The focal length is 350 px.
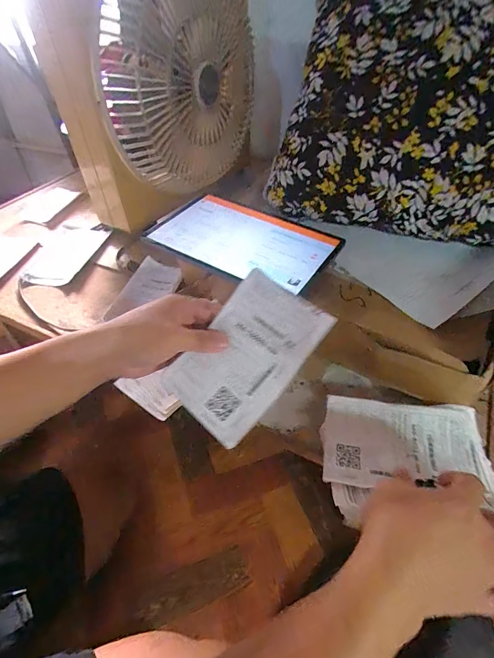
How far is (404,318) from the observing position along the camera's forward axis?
43.5cm

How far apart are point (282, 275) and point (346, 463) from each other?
0.760ft

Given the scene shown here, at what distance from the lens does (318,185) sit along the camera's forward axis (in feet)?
1.719

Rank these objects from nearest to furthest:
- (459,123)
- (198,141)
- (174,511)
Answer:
(459,123)
(198,141)
(174,511)

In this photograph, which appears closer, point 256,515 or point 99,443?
point 256,515

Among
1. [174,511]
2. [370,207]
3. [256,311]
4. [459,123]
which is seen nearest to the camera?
[256,311]

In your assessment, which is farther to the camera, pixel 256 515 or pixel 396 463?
pixel 256 515

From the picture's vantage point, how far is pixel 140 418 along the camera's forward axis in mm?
806

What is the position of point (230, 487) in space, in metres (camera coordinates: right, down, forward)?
(-0.034, 0.328, 0.718)

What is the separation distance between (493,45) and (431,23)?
0.269ft

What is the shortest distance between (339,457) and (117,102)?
55.9 cm

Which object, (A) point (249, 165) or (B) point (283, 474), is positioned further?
(A) point (249, 165)

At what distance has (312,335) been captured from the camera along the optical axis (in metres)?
0.322

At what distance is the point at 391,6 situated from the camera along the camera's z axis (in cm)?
46.5

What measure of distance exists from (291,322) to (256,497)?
0.508 metres

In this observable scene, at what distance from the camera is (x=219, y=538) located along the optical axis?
26.08 inches

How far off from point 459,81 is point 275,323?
38.7 cm

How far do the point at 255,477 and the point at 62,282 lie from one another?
0.537 metres

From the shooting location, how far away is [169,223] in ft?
1.735

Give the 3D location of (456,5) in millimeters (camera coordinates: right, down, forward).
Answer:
(257, -398, 426)

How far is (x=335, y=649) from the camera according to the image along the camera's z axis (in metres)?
0.215

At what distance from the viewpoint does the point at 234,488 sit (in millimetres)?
716

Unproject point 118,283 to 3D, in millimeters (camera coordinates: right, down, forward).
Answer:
(-219, -78, 590)
